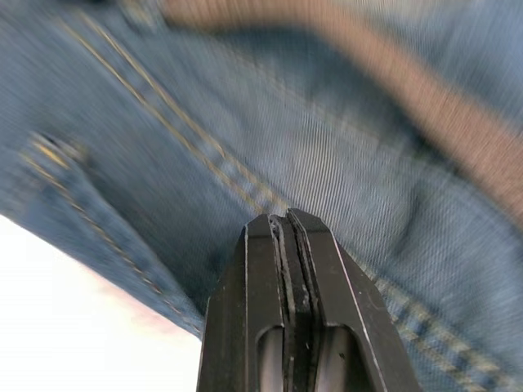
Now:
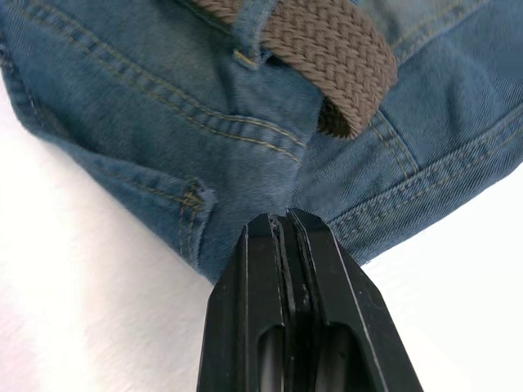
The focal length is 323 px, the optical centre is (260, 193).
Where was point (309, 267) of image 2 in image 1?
on the gripper
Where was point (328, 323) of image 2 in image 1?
on the gripper
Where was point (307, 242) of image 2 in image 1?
on the gripper
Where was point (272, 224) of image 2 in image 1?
on the gripper
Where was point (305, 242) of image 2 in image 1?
on the gripper
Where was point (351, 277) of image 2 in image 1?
on the gripper
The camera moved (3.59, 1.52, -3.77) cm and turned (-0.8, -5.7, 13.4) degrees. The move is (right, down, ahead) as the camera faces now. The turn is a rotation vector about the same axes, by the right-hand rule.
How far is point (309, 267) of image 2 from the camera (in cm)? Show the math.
Same point in image 1: it moves with the camera, so can't triangulate
Depth ≈ 6.5 cm
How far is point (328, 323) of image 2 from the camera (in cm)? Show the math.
Same point in image 1: it moves with the camera, so can't triangulate
Depth ≈ 5.4 cm
